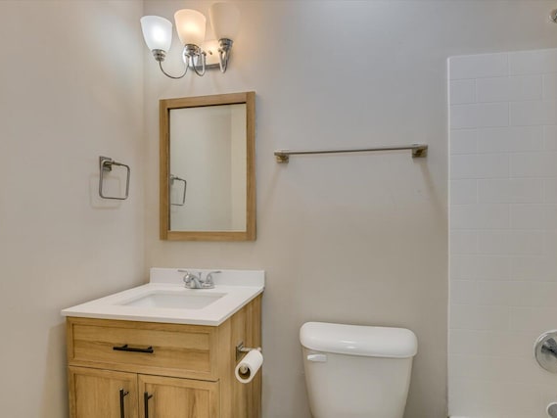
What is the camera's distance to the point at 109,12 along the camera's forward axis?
58.1 inches

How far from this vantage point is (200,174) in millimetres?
1640

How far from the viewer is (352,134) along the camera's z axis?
4.90ft

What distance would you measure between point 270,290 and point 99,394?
78 centimetres

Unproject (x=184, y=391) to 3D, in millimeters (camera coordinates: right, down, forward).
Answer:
(-320, 620, 1101)

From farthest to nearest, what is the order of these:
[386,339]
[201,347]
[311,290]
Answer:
[311,290] > [386,339] > [201,347]

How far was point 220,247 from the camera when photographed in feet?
5.30

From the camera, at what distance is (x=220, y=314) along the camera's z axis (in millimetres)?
1111

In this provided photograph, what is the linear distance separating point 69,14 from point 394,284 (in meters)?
1.74

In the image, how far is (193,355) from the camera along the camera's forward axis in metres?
1.09

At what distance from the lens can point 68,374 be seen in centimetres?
120

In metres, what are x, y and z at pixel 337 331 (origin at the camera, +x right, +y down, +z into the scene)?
(0.25, 0.51, 1.37)

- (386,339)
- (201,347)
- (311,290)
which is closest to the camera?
(201,347)

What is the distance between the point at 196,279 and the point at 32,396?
2.30ft

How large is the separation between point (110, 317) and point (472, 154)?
1.56 meters

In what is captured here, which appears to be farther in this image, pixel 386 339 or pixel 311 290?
pixel 311 290

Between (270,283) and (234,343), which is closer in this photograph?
(234,343)

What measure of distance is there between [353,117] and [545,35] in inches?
32.4

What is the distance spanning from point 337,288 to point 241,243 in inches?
19.8

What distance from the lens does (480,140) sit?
1384 millimetres

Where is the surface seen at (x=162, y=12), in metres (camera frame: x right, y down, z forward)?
(-0.61, -1.04, 1.70)

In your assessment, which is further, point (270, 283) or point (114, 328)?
point (270, 283)

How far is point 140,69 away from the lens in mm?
1691
